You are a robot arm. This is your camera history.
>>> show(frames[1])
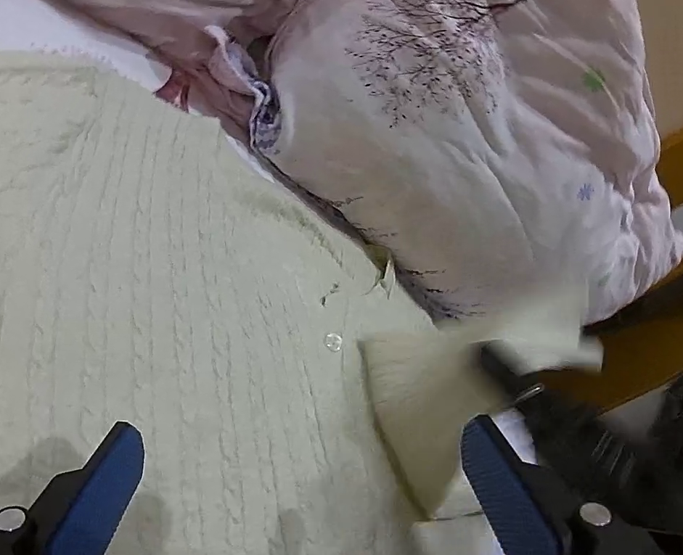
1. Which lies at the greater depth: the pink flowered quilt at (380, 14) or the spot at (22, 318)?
the pink flowered quilt at (380, 14)
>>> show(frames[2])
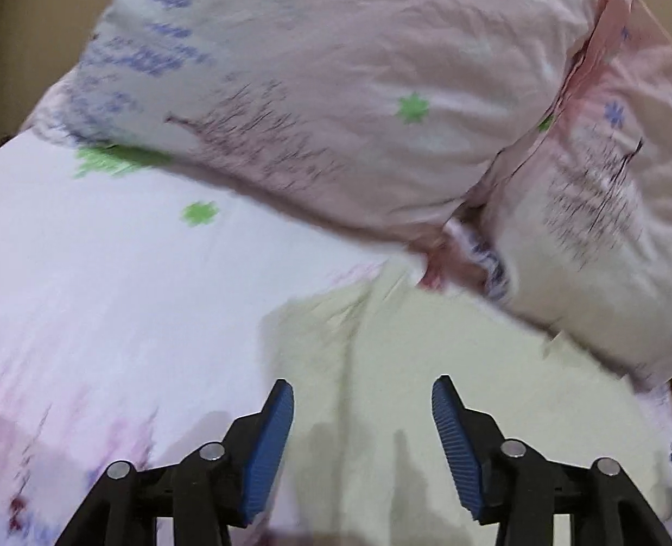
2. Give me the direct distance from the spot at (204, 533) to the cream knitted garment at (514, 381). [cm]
26.7 cm
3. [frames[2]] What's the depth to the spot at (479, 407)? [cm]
20.4 cm
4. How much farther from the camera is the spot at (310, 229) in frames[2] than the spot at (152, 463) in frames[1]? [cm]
13.3 cm
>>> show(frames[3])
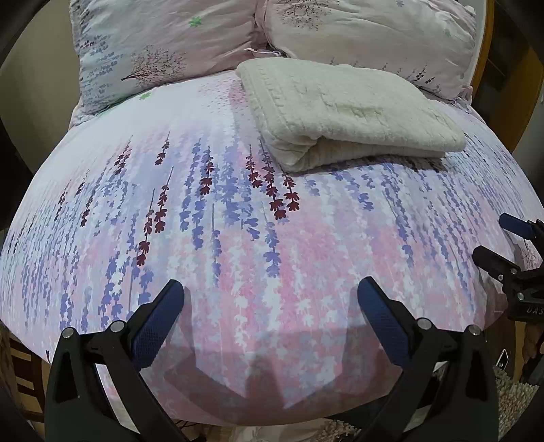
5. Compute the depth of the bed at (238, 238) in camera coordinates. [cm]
13.3 cm
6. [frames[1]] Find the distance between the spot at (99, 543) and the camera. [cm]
7.1 cm
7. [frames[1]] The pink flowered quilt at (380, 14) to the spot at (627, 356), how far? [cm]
180.3 cm
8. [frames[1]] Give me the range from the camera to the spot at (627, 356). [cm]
156.0 cm
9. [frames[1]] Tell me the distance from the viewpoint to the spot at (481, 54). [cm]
28.2 cm
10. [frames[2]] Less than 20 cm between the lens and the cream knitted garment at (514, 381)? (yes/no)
no
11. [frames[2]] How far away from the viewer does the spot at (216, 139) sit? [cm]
22.6 cm
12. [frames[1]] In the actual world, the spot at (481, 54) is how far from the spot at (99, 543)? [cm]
33.8 cm
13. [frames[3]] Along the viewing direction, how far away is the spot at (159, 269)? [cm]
12.0 cm
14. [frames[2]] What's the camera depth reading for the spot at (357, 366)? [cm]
18.8 cm
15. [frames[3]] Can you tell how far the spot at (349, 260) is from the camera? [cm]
12.2 cm
